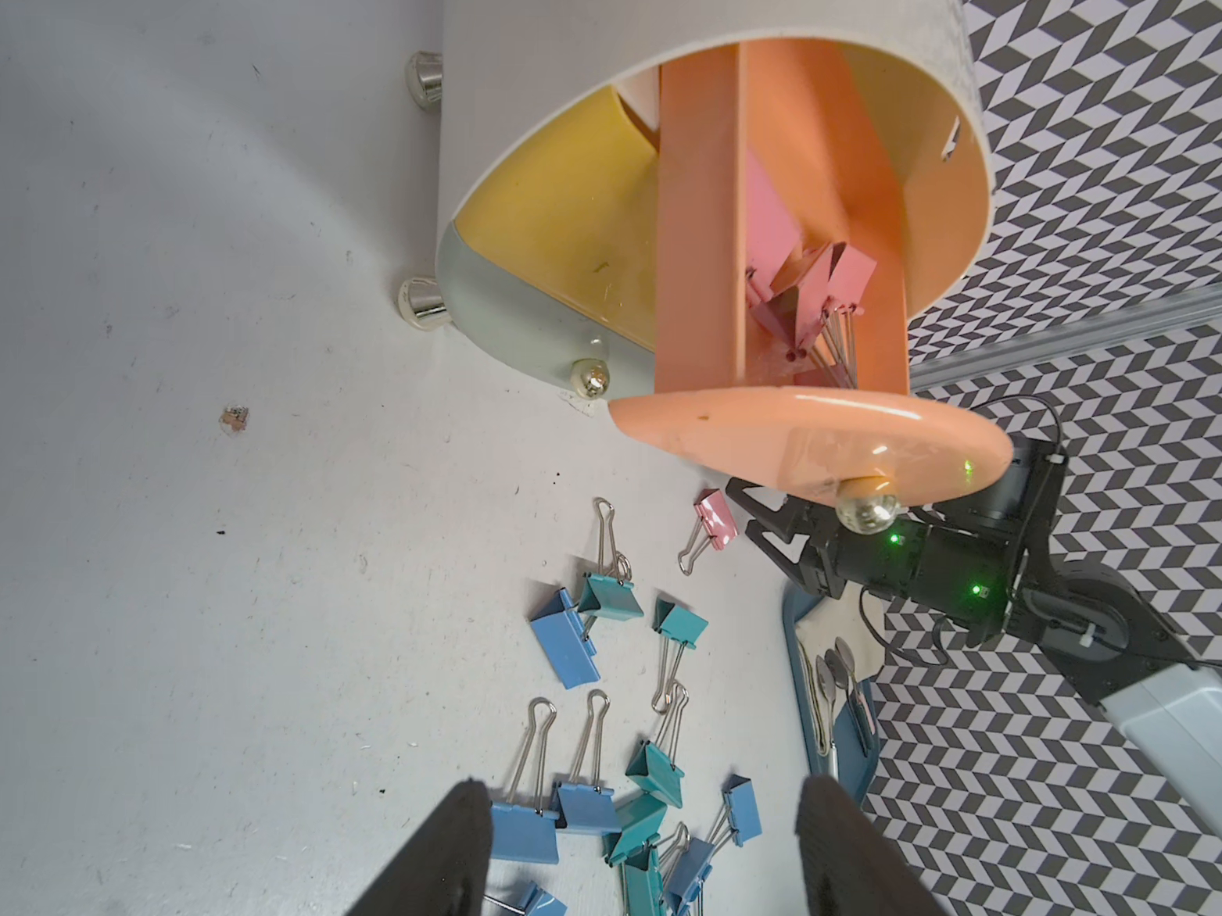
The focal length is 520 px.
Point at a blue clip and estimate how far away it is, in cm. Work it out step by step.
Position in the image: (557, 624)
Edge pixels: (547, 605), (586, 683)
Size in the image = sqrt((586 - 547)**2 + (683 - 605)**2) = 87 px
True size ~ 5.6 cm
Depth = focal length * true size / size in the image = 520 * 5.6 / 87 = 33.5 cm
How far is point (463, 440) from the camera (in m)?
0.305
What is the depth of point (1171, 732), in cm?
30.5
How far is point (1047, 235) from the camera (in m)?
0.611
